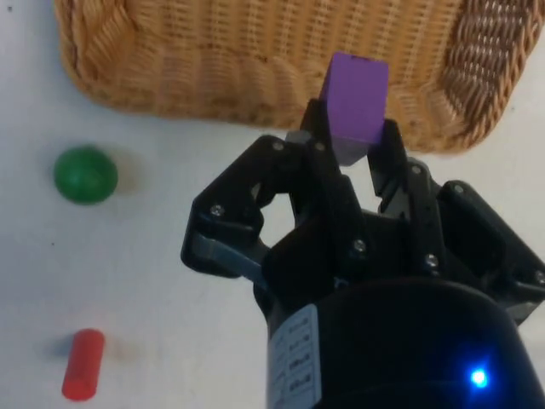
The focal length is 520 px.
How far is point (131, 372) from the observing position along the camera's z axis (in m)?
0.528

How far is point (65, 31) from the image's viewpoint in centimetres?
29.7

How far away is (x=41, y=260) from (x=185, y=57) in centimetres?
22.1

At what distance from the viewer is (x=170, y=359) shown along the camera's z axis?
1.728ft

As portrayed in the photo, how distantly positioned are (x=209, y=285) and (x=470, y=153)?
0.857ft

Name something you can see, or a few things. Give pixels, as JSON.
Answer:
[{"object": "white sticker", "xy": [295, 358]}]

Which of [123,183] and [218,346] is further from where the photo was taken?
[218,346]

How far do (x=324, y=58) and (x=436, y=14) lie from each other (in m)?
0.084

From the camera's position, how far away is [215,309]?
0.502 meters

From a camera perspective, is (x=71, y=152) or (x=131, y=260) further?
(x=131, y=260)

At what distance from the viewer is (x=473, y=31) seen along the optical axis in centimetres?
36.6

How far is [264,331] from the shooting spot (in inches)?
20.77

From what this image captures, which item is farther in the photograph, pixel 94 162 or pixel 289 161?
pixel 94 162

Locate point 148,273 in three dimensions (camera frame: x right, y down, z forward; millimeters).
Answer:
(-113, 54, 467)

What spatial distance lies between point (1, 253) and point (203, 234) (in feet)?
1.139

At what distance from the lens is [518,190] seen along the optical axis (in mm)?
479

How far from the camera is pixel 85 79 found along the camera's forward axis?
1.018 ft

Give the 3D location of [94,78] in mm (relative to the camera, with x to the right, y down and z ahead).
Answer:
(-108, -81, 313)
